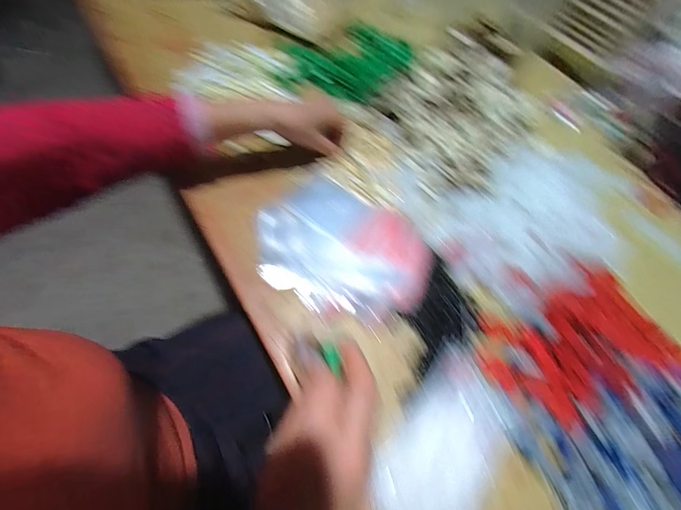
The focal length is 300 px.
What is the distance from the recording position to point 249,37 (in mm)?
633

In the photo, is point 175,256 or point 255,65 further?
point 175,256

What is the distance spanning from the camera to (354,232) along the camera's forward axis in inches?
15.88

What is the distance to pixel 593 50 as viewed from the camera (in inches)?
23.74

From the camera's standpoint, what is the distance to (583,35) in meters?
0.593

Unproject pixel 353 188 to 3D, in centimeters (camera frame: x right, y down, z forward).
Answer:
(2.0, -10.1, 45.1)

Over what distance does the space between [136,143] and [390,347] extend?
1.218 feet

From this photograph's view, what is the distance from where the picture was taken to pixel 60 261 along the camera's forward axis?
102.0 centimetres

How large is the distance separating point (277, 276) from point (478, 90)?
0.492 metres

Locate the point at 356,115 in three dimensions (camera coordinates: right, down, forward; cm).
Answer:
(2.7, -23.9, 50.9)

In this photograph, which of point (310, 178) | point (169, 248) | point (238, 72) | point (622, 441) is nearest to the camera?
point (622, 441)

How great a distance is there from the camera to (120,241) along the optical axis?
1.094 meters

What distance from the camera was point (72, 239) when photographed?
1045mm

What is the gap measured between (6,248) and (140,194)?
1.400 ft

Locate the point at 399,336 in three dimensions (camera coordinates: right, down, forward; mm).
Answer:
(70, 98, 357)

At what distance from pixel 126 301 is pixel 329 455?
119.0cm

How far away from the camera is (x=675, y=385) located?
33.6cm

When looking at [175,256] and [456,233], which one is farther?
[175,256]

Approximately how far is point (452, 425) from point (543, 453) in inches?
3.89

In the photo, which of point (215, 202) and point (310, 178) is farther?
point (310, 178)

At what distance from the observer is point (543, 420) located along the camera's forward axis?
1.054 ft

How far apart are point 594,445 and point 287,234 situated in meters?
0.410

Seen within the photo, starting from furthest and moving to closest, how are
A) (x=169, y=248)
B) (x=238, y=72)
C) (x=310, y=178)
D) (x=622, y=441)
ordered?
(x=169, y=248) → (x=238, y=72) → (x=310, y=178) → (x=622, y=441)
